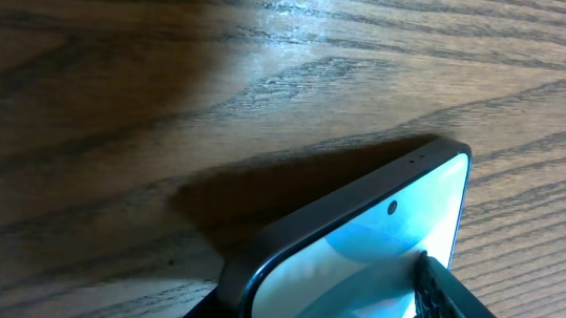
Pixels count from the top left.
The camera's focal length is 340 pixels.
Question: What is the distance that the fingertips are from the phone, in inches? Just the number.
Answer: 1.0

